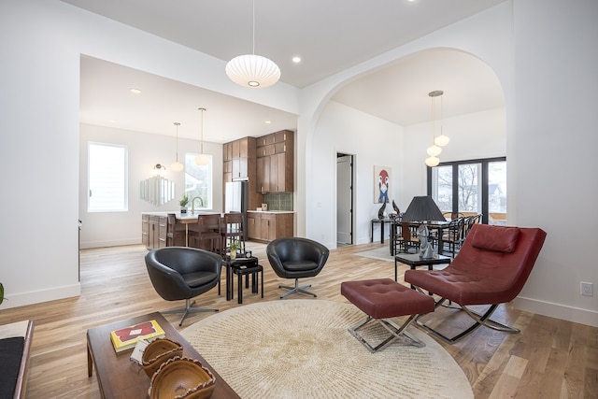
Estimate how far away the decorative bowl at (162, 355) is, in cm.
137.9
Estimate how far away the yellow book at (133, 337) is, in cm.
169.3
